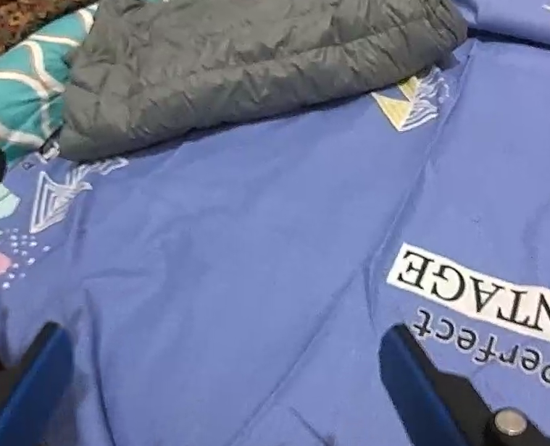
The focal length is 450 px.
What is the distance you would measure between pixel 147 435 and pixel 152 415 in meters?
0.013

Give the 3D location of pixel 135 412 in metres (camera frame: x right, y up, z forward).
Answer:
(-0.084, -0.119, 0.252)

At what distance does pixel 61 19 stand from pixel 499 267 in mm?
634

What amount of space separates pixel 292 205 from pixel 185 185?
0.379 ft

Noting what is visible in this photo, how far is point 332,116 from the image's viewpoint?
17.85 inches

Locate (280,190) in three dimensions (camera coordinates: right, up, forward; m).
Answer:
(0.005, 0.028, 0.379)

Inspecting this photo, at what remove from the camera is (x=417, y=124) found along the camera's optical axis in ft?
1.365

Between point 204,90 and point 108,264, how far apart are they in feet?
0.655

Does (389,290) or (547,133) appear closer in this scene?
(389,290)

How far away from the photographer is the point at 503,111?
15.51 inches

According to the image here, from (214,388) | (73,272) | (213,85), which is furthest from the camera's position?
(213,85)

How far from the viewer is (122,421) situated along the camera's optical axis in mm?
250

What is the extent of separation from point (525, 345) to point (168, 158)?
37.4 centimetres

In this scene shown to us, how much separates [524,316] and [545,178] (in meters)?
0.140

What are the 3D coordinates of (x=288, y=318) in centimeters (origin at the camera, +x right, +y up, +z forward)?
(0.9, -6.0, 28.0)

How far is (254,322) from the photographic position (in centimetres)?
28.3

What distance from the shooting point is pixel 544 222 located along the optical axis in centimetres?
29.5

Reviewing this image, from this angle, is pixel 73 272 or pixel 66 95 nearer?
pixel 73 272

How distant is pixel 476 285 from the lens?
27.2cm

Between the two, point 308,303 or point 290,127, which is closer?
point 308,303

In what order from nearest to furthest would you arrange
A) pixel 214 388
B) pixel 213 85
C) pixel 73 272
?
pixel 214 388
pixel 73 272
pixel 213 85

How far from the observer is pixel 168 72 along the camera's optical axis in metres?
0.445

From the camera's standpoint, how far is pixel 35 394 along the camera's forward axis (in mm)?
84
